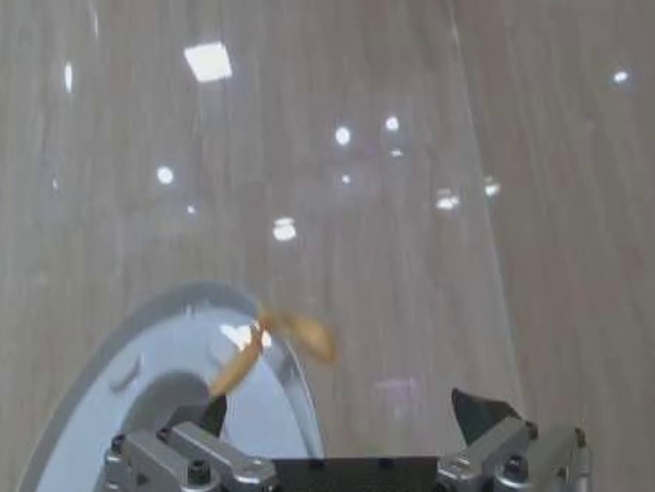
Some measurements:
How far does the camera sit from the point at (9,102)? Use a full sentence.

The camera sees the point at (9,102) at a depth of 1.052 metres.

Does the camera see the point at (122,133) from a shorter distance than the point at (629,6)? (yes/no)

no

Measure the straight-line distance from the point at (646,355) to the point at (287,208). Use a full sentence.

From the point at (646,355) to the point at (287,208) it is 0.640 metres.

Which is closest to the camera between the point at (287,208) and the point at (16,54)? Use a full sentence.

Between the point at (287,208) and the point at (16,54), the one more in the foreground is the point at (287,208).

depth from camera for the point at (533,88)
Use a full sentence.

From the look of it, the point at (533,88) is 0.613 metres from the camera.

